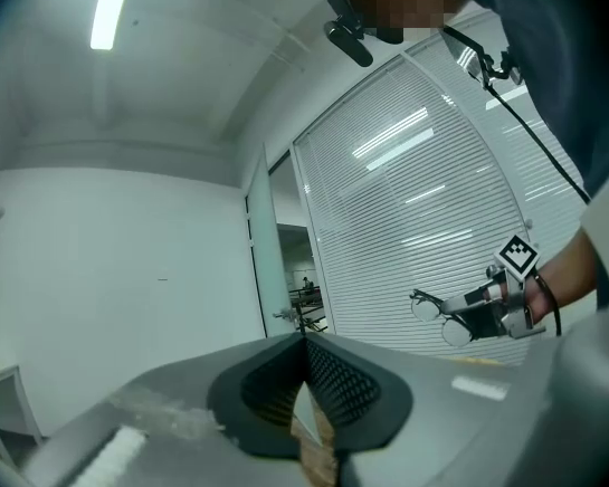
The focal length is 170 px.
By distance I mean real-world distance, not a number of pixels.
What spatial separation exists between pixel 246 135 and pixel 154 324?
2.31 m

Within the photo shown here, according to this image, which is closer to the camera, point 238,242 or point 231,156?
point 238,242

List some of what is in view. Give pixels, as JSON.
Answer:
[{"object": "glasses", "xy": [435, 311]}]

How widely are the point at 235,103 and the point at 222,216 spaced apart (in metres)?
1.35

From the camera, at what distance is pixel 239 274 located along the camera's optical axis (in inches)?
65.72

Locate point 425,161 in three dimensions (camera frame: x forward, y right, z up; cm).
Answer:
(69.3, 60.0, 40.3)

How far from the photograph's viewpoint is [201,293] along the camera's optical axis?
135.3 cm

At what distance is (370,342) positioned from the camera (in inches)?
34.00

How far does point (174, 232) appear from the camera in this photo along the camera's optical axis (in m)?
1.33

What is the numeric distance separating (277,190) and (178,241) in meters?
1.20

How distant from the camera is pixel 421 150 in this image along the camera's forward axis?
27.43 inches

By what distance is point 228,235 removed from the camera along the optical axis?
1709 mm

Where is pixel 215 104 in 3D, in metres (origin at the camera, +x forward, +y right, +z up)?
(1.522, -1.051, 1.686)

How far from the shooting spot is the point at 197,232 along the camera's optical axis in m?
1.48

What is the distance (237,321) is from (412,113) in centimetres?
208.2

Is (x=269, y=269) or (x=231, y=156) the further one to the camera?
(x=231, y=156)

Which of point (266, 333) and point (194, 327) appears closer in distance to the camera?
point (194, 327)

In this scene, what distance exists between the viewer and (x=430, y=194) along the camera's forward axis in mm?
689
